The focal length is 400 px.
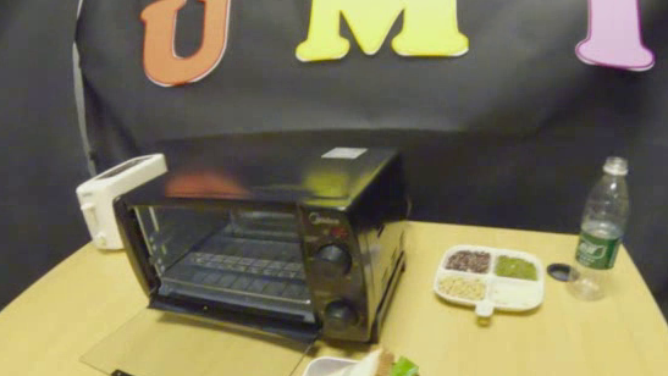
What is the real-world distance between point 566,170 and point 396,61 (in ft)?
1.33

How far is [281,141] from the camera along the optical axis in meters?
0.85

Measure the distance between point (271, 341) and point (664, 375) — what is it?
1.535 ft

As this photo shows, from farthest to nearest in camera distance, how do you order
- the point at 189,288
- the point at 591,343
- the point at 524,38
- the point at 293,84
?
the point at 293,84, the point at 524,38, the point at 189,288, the point at 591,343

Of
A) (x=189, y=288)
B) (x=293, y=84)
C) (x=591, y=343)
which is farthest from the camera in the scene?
(x=293, y=84)

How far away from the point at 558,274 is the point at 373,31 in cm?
61.2

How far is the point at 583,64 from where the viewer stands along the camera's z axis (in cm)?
59.7

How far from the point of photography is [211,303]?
1.564 ft

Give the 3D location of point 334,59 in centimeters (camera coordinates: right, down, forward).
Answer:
(-1.2, -30.1, 77.5)

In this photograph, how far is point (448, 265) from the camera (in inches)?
21.75

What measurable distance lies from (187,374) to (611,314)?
541 mm

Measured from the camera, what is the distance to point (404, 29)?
0.71 m

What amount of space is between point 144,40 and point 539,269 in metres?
1.10

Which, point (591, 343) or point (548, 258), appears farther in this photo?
point (548, 258)

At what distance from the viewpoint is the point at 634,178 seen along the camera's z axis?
609 mm

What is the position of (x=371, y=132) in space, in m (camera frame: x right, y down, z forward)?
(0.072, -0.128, 0.789)

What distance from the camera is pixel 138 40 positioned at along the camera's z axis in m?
0.92

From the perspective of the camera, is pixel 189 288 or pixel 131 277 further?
pixel 131 277

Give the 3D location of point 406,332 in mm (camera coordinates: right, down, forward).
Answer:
(82, 194, 434)

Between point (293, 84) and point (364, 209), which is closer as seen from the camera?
point (364, 209)

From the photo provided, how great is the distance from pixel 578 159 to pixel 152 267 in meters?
0.75

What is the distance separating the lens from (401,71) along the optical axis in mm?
736

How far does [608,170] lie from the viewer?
40.3 cm
